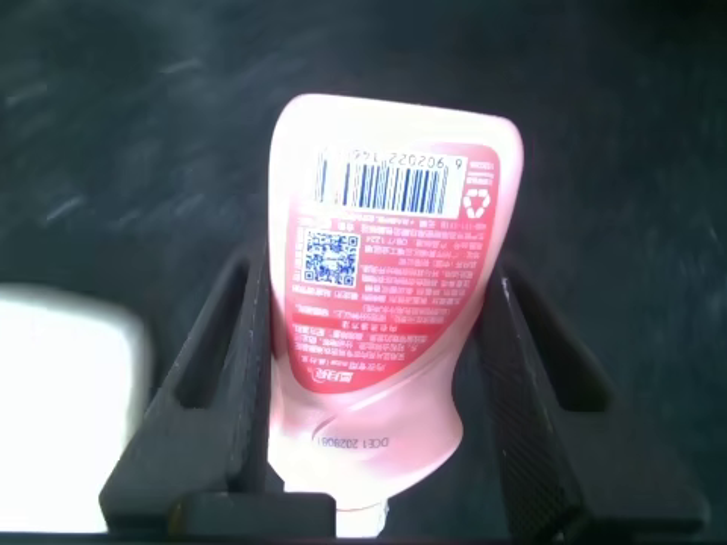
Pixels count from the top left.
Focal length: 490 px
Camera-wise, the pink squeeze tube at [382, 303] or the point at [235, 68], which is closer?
the pink squeeze tube at [382, 303]
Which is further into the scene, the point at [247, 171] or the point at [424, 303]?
the point at [247, 171]
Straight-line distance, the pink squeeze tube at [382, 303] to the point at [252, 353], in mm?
33mm
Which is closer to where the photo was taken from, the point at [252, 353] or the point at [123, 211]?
the point at [252, 353]
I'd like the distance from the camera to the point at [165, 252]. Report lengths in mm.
164mm
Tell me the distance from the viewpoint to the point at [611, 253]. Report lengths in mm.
171mm
